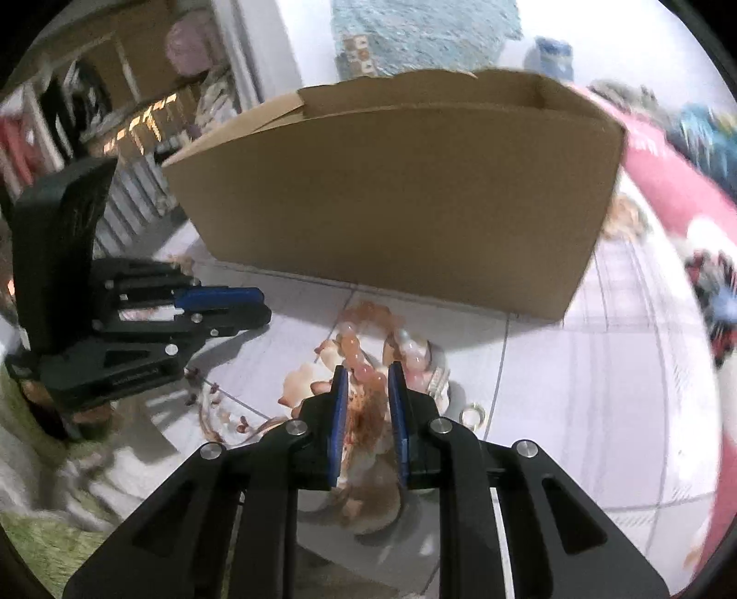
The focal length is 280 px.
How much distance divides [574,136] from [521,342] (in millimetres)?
110

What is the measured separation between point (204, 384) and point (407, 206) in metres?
0.173

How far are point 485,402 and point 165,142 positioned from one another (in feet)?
9.779

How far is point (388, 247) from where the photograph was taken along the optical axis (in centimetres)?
16.3

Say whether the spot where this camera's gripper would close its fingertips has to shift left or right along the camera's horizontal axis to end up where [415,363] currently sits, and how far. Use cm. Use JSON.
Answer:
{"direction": "right", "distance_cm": 2.5}

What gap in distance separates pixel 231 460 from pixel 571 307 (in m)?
0.188

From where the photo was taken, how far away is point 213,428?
0.480 ft

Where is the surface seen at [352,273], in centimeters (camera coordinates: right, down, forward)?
(-0.9, -2.2, 19.3)

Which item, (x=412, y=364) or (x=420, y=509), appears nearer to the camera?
(x=420, y=509)

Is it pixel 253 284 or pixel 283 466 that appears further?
pixel 253 284

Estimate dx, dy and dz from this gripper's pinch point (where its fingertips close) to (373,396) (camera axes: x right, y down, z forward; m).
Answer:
(0.003, 0.009, 0.009)

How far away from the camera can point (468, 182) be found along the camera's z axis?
109 millimetres

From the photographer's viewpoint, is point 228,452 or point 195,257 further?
point 195,257

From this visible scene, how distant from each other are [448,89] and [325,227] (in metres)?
0.229

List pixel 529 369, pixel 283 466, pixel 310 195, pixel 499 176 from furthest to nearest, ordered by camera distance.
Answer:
1. pixel 310 195
2. pixel 529 369
3. pixel 499 176
4. pixel 283 466

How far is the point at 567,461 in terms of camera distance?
9.2cm

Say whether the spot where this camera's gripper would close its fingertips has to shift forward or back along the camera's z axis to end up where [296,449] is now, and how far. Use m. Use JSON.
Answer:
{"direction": "back", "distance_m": 0.059}

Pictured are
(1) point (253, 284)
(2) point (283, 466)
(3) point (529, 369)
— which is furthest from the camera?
(1) point (253, 284)

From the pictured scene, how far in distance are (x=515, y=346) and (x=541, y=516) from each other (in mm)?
112

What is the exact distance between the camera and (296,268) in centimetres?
21.8

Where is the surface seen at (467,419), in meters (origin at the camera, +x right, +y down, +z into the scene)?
(0.050, 0.055, 0.123)

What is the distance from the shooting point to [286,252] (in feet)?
0.678

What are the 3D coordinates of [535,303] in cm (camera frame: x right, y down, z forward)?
(10.1, -0.1, 14.6)

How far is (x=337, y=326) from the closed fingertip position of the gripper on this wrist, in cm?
5.6

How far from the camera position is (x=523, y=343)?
0.140 metres

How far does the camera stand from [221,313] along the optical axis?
155mm

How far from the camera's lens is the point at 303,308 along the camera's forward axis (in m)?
0.194
